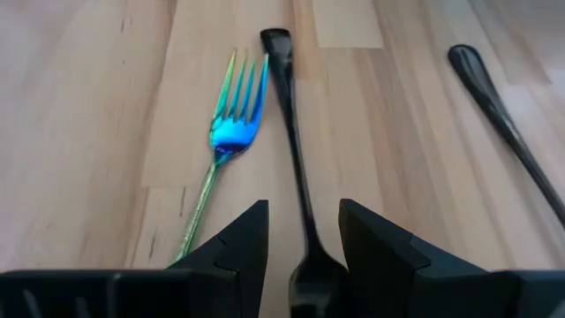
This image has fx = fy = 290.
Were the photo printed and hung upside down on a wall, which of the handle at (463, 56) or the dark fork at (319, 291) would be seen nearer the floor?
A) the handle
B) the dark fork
A
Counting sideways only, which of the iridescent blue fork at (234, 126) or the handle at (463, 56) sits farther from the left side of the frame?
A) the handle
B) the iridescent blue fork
A
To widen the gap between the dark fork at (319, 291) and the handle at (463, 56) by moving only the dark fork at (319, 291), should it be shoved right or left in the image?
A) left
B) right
A
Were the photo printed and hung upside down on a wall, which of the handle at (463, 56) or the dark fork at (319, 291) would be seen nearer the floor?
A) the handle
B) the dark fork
A
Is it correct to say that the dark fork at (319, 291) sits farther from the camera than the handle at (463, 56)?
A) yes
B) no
B
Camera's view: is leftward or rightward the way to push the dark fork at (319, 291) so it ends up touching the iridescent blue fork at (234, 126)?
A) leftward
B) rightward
A
